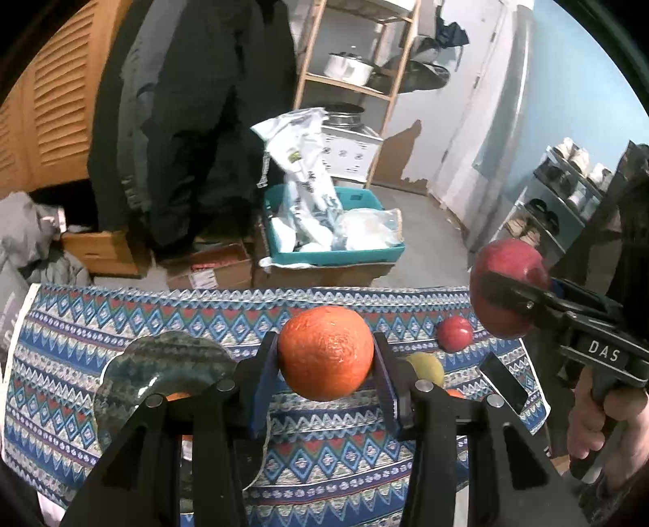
### Is the separation between the spot at (508, 125) and the camera under 100 in? Answer yes or no.
Yes

### which is nearer, the dark green glazed plate @ (162, 373) or the lemon @ (426, 367)
dark green glazed plate

### Which is nearer in depth, the small red apple @ (454, 333) or the spot at (359, 140)?
small red apple @ (454, 333)

### What distance separates the dark green glazed plate @ (162, 373) from the small red apple @ (454, 333)? Measure in inches.
19.4

### Find the distance between the patterned cloth @ (325, 458) and the camera. Measure in inches.
9.9

